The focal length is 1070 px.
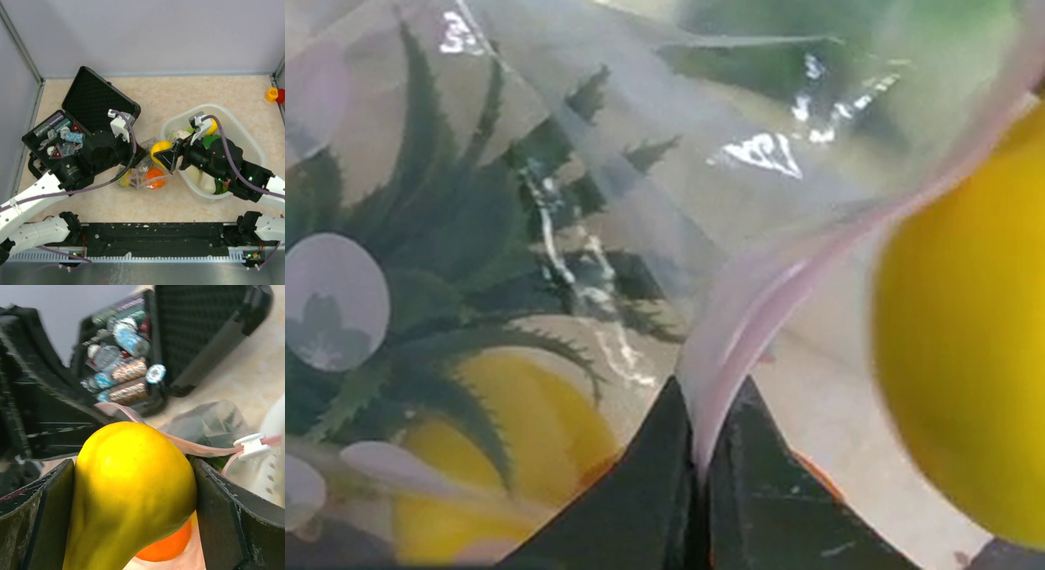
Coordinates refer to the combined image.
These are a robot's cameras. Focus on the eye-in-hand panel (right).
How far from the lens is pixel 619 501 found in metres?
0.097

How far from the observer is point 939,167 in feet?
0.433

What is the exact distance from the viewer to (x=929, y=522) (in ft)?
1.423

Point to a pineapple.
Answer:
(390, 283)

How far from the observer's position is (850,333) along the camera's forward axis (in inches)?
17.17

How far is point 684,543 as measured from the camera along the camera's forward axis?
94 millimetres

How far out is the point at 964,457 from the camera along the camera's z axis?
128 mm

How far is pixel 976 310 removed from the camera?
121 mm

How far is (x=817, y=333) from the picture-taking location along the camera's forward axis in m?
0.430
